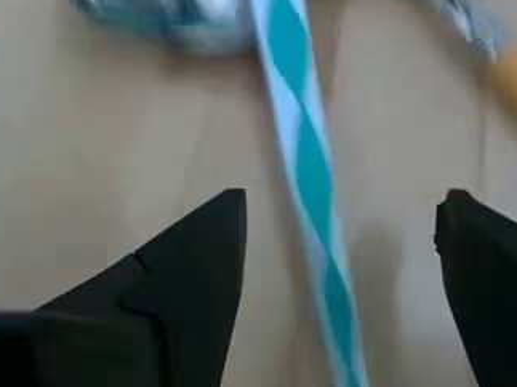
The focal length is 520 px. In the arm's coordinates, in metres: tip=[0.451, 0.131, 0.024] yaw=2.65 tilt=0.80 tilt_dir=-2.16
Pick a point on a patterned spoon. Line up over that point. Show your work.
Patterned spoon: pixel (295, 122)
Spot straight below the gripper: (331, 222)
Gap right in the picture: about -0.009 m
Gap up in the picture: about 0.023 m
Picture right, in the arm's axes = (cos(yaw), sin(yaw)) = (cos(2.65), sin(2.65)) = (-0.882, 0.472)
Picture up, in the arm's axes = (-sin(yaw), cos(yaw)) = (-0.472, -0.882)
Move = gap right * picture right + gap up * picture up = -0.009 * (-0.882, 0.472) + 0.023 * (-0.472, -0.882) = (-0.003, -0.025) m
New position = tip + move = (0.451, 0.131) + (-0.003, -0.025) = (0.448, 0.106) m
Length of the move = sqrt((-0.003)^2 + (-0.025)^2) = 0.025 m
Lined up to begin with (within 0.02 m)? 0.025 >= 0.02, so no
